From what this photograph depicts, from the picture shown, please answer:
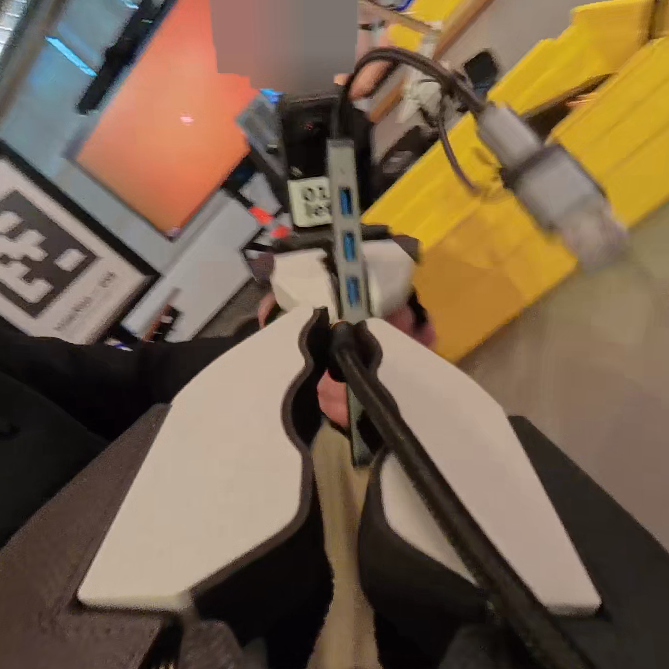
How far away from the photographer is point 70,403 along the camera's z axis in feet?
1.460

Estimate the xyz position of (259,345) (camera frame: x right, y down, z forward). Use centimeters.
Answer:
(-1.6, 0.3, 11.1)

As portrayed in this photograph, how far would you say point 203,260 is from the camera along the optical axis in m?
5.047

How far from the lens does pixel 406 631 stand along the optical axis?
0.072 meters

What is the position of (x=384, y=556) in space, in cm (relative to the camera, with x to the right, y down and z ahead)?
(0.7, 3.0, 6.9)

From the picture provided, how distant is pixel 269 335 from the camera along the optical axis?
0.115 meters

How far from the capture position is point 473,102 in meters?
0.154

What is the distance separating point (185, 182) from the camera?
3928mm

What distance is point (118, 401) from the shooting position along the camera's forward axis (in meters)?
0.471

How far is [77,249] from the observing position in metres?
0.827

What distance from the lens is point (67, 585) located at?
63 mm

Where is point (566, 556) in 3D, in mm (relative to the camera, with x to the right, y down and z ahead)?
(31, 30, 67)
